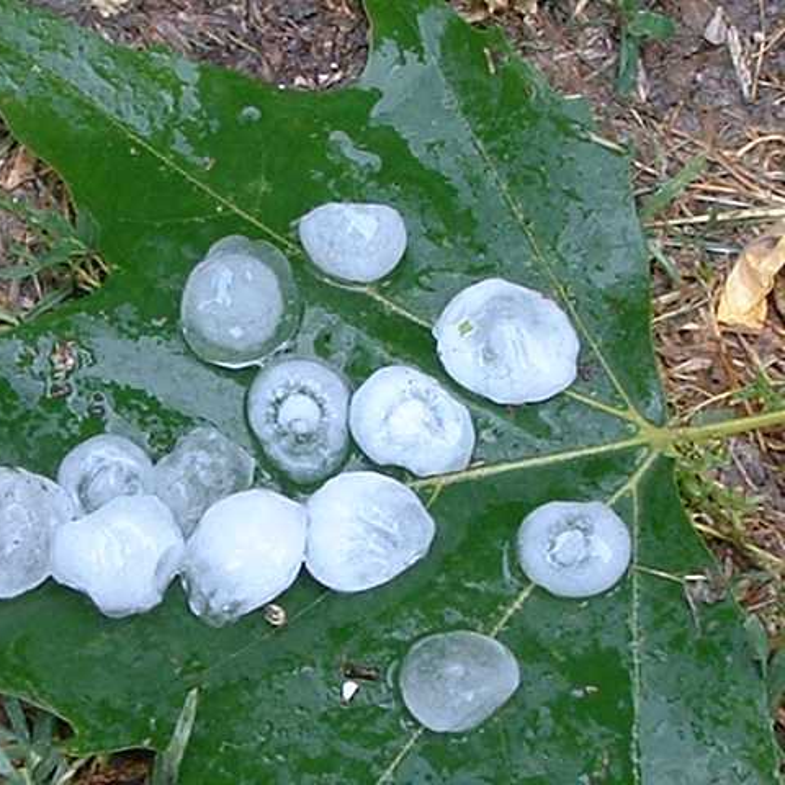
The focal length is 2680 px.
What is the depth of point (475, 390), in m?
0.35
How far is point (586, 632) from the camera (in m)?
0.35
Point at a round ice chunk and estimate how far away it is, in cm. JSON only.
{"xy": [507, 342], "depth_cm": 35.1}
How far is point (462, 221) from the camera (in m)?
0.36
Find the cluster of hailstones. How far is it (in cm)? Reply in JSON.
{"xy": [306, 440], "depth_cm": 35.3}
